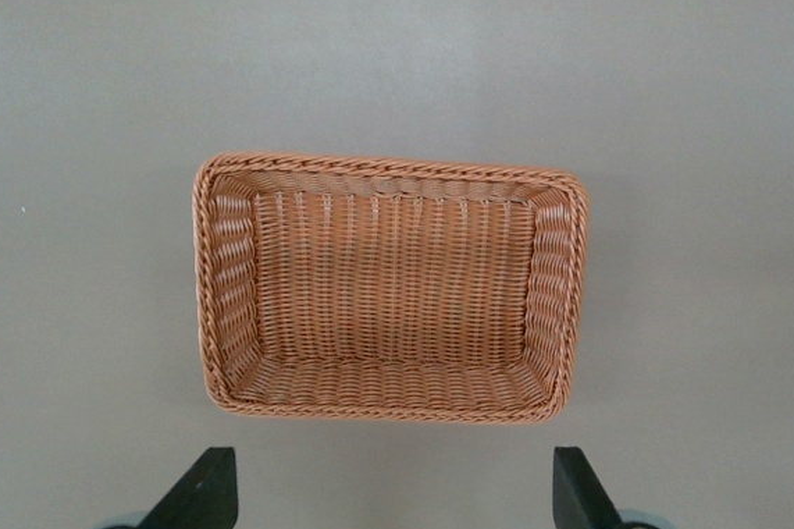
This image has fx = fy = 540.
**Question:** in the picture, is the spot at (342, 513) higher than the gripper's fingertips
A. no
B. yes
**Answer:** A

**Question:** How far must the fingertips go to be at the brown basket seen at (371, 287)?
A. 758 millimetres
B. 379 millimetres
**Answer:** B

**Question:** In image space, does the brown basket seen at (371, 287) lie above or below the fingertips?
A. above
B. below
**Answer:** A

